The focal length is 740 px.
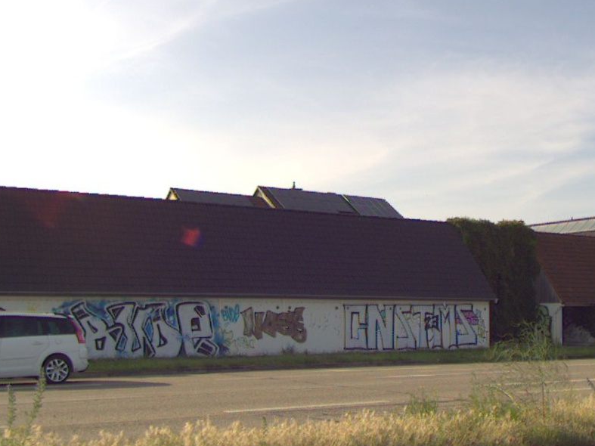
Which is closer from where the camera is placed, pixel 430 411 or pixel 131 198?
pixel 430 411

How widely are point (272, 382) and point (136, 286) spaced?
47.4 feet

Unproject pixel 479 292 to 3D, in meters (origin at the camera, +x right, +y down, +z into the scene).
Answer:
(9.27, 3.44, 37.58)

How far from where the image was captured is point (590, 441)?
22.8 ft

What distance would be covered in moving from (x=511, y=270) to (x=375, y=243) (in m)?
9.88

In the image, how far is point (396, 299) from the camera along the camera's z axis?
115 feet

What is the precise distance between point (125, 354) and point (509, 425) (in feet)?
60.9

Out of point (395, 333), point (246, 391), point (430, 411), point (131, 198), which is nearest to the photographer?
point (430, 411)

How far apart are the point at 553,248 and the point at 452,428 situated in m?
38.9

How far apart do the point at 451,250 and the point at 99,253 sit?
1864 centimetres

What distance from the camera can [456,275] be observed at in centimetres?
3753

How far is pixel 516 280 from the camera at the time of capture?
41963 millimetres

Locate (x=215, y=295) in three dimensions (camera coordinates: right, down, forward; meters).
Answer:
(-3.36, 2.86, 30.55)

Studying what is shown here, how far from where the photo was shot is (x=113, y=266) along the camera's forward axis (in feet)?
94.9

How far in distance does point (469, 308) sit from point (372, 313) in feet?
19.7

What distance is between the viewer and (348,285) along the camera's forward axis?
33.6 metres

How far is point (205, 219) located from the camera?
32.9m

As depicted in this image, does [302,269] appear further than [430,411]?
Yes

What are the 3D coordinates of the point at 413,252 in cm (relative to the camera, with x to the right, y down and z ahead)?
(581, 143, 3739)

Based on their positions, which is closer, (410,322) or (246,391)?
(246,391)

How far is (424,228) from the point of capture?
129 feet

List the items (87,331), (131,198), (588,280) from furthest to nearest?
(588,280), (131,198), (87,331)

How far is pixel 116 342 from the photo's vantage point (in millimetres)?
28318
